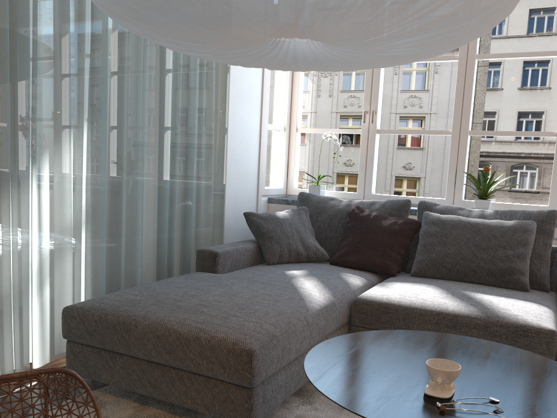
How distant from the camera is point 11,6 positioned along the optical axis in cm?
221

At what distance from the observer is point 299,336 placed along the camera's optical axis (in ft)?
7.14

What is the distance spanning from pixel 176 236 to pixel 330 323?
122cm

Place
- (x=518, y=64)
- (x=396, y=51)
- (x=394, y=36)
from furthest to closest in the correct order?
1. (x=518, y=64)
2. (x=396, y=51)
3. (x=394, y=36)

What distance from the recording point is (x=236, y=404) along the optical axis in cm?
190

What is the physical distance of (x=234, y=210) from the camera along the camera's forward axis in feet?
12.6

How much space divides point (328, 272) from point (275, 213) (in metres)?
0.63

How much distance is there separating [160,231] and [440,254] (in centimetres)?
166

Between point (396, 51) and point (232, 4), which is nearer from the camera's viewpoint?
point (232, 4)

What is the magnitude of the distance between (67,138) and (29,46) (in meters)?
0.41

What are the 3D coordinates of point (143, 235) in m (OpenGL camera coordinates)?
(-0.76, -0.15, -3.00)

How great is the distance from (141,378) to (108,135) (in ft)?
4.13

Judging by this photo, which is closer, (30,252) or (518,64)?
(30,252)

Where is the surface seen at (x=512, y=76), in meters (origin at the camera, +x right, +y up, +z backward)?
(23.75, 13.43, -54.66)

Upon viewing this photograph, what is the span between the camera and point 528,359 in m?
1.68

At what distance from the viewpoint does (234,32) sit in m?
1.68

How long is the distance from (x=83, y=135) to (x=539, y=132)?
2932 millimetres

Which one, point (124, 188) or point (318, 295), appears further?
point (124, 188)

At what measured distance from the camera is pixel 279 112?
38.6m

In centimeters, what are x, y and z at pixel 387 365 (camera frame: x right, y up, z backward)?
(32, -47, -156)

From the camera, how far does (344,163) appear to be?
2514 inches

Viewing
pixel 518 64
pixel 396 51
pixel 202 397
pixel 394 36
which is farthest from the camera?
pixel 518 64

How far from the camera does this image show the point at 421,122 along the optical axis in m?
59.2
